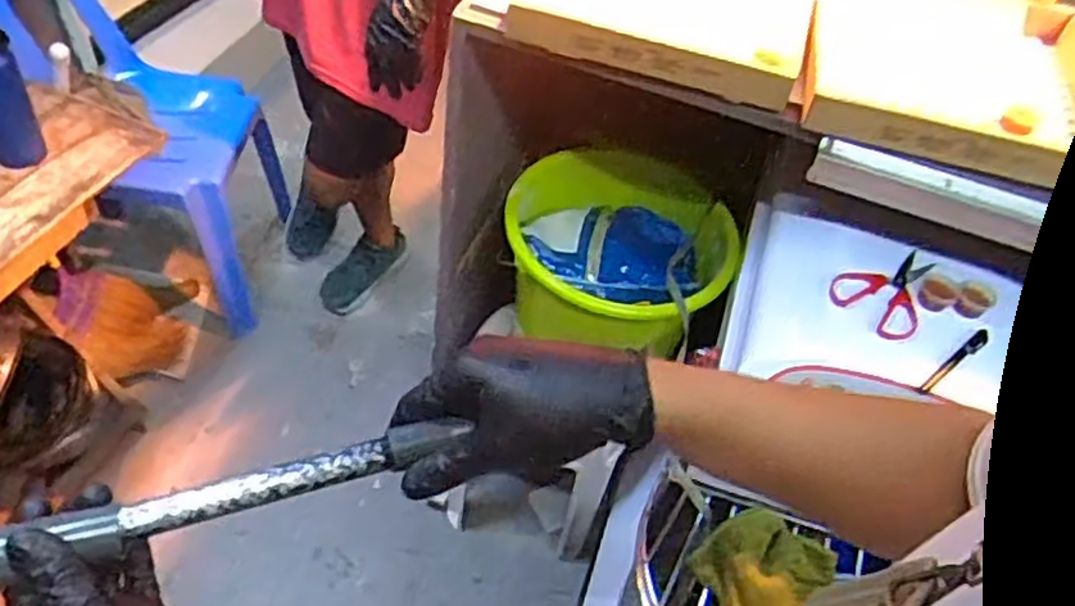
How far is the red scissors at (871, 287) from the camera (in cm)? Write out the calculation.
Opposite edges: (828, 296), (935, 263)
Real size across the view ≈ 12.9 cm
Apparent size = √((935 − 828)² + (296 − 263)²) = 112 px
Focal length ≈ 850 px
Distance from the camera = focal length × real size / apparent size = 850 × 12.9 / 112 = 97.9 cm
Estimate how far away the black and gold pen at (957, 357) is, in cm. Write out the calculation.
Opposite edges: (923, 394), (988, 331)
Real size across the view ≈ 9.8 cm
Apparent size = √((988 − 923)² + (394 − 331)²) = 91 px
Distance from the camera = focal length × real size / apparent size = 850 × 9.8 / 91 = 91.5 cm
